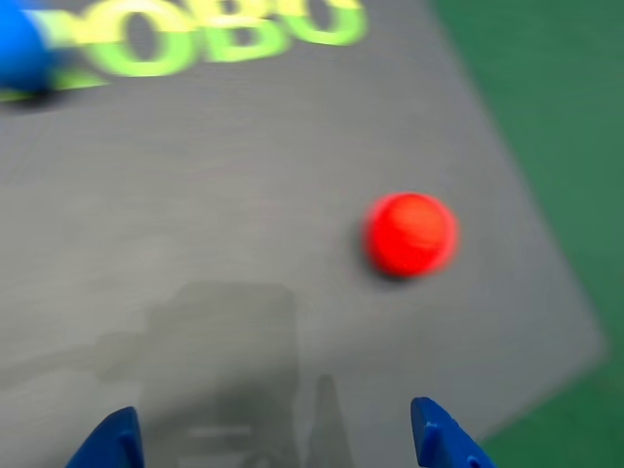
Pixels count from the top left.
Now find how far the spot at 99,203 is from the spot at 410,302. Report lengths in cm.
roughly 12.7 cm
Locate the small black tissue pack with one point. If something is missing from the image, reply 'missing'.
missing
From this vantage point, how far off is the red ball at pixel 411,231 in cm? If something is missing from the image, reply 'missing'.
roughly 12.0 cm
